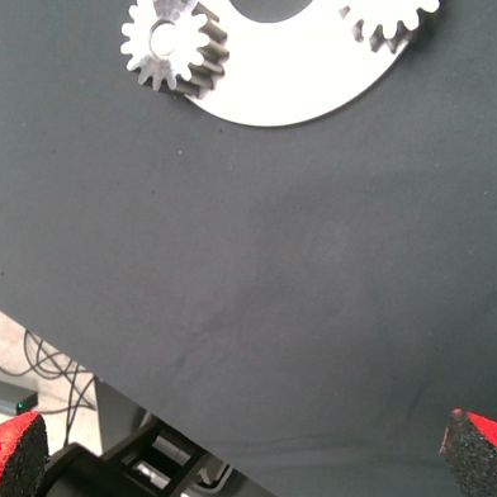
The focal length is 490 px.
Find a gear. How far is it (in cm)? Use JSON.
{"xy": [176, 38], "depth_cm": 21.4}
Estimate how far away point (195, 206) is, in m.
0.256
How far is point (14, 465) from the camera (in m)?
0.083
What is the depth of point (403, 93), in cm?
20.6
